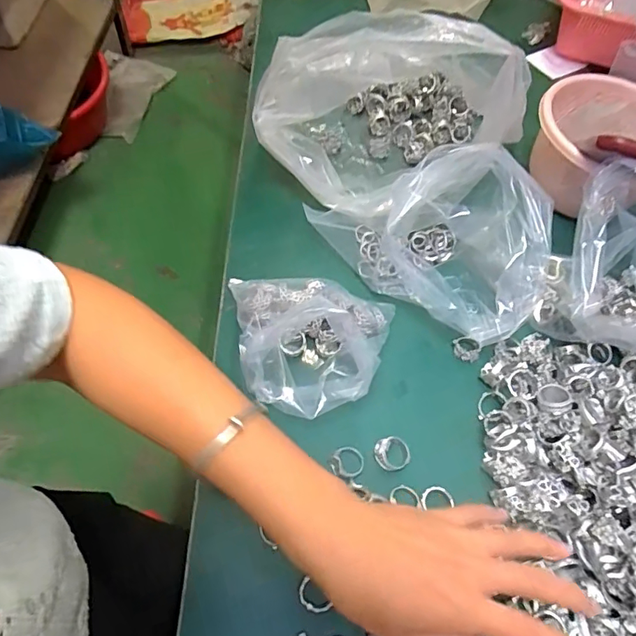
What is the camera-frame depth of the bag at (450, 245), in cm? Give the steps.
Edges: (479, 144), (479, 345)
True span across the view ≈ 17.0 cm
Span in the image = 345 - 144 = 201 px
Focal length ≈ 490 px
Distance from the camera = focal length · true span / span in the image = 490 · 17.0 / 201 = 41.4 cm
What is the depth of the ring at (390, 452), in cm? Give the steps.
Edges: (373, 453), (410, 453)
True span across the view ≈ 2.8 cm
Span in the image = 410 - 373 = 37 px
Distance from the camera = focal length · true span / span in the image = 490 · 2.8 / 37 = 37.1 cm
